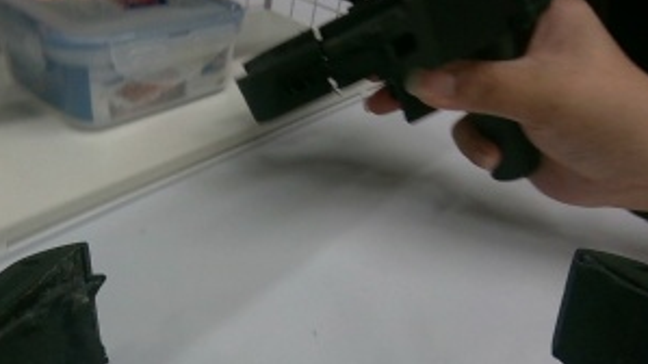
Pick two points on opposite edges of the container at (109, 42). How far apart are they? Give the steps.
True span: about 12.4 cm
Edges: (7, 58), (230, 58)
Span in pixels = 230 - 7 = 223 px
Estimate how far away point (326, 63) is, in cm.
20.4
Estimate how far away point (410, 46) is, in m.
0.184
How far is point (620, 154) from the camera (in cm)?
19.9
